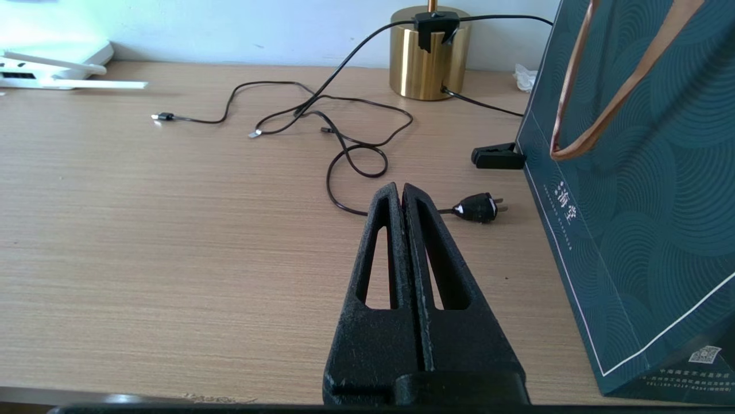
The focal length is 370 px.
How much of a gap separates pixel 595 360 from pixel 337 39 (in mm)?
561

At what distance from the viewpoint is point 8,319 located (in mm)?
308

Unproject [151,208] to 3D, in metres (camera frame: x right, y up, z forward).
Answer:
(-0.237, 0.002, 0.399)

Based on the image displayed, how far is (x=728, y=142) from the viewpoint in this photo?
17.7 centimetres

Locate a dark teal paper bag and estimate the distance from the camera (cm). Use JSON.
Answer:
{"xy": [643, 200], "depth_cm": 23.5}

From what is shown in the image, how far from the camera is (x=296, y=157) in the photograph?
0.461 metres

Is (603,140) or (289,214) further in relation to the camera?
(289,214)

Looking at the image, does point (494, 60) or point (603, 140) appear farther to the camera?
point (494, 60)

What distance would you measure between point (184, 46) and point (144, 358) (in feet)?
1.789

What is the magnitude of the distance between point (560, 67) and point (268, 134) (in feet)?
1.156

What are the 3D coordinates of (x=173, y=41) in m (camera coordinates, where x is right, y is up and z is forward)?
(-0.335, 0.289, 0.623)

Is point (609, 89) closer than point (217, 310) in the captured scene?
Yes

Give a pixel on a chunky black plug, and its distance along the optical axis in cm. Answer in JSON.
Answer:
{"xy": [477, 208], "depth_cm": 37.0}

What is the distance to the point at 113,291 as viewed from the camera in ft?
1.070

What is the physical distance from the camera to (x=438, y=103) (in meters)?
0.549

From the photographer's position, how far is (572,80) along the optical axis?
272 millimetres

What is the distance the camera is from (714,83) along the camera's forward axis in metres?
0.186

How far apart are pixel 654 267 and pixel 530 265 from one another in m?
0.129

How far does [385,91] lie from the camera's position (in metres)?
0.575
